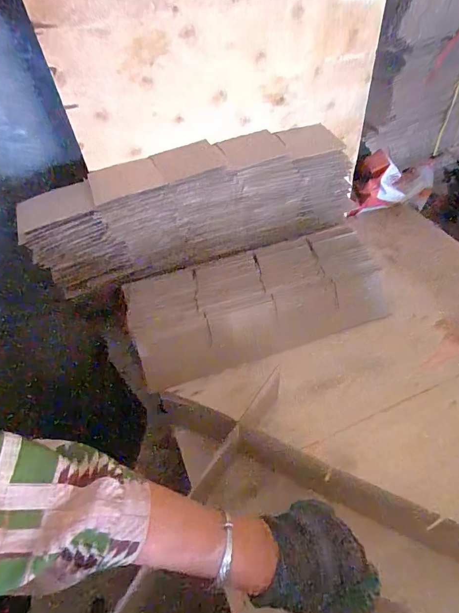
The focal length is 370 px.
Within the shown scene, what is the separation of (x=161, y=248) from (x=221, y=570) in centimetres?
53.7

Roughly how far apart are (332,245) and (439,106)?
51.4cm

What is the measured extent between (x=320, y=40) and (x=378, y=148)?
343 mm

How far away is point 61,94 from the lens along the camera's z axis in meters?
0.562

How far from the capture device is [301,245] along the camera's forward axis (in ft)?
2.687

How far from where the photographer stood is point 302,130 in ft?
2.453

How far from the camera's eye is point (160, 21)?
49.2 centimetres

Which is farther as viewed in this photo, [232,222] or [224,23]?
[232,222]

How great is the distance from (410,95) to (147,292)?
0.737 metres

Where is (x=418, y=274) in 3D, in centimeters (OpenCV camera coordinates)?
(44.8, -7.7, 86.0)

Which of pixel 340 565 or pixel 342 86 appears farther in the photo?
pixel 342 86

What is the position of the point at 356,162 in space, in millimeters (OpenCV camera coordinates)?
(318, -361, 906)

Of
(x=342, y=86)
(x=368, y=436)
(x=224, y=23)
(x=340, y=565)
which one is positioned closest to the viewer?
(x=340, y=565)

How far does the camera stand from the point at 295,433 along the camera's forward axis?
620 mm

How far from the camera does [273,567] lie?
350mm

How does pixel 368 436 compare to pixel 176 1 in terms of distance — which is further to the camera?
pixel 368 436

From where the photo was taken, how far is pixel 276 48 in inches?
24.17

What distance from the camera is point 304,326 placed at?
0.741 meters

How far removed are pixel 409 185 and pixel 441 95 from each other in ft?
0.728

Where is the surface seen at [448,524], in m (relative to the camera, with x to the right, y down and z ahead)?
(0.263, 0.260, 0.445)

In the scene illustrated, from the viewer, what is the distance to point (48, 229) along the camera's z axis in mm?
609

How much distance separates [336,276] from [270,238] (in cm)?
17.1

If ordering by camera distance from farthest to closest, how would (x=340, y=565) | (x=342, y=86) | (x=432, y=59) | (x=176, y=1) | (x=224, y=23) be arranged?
(x=432, y=59) → (x=342, y=86) → (x=224, y=23) → (x=176, y=1) → (x=340, y=565)
